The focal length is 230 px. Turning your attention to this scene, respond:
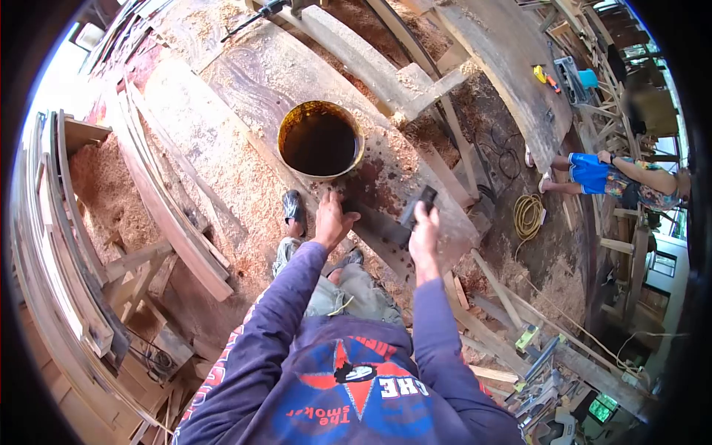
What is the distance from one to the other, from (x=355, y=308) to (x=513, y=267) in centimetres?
174.7

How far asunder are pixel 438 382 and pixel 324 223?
39.3 centimetres

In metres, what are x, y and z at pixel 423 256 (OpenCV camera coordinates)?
(0.135, 0.061, 0.456)

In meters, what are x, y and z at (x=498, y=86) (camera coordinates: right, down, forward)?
(0.473, -0.477, 0.551)

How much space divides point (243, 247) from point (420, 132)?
1288 millimetres

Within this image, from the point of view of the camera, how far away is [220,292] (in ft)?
4.024

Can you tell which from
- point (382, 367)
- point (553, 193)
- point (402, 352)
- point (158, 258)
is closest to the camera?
point (382, 367)

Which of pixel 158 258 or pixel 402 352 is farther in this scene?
pixel 158 258

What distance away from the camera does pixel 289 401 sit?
213 mm

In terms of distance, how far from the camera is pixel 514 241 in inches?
63.72

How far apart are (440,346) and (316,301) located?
32.9 centimetres

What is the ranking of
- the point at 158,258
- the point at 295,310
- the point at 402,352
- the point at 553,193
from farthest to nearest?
the point at 553,193 > the point at 158,258 > the point at 402,352 > the point at 295,310

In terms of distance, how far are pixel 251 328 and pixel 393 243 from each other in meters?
0.451

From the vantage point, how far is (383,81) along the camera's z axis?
1.767ft

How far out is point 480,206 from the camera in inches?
41.97

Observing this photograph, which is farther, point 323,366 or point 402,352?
point 402,352

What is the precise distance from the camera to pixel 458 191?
43.50 inches

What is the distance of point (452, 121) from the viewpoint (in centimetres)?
75.0

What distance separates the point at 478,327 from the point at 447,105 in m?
1.005

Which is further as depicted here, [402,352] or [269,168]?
[269,168]

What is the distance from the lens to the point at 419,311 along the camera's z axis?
0.428 m

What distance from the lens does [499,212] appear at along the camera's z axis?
1561 millimetres

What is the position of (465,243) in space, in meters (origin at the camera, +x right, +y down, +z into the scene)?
(0.348, 0.052, 0.683)
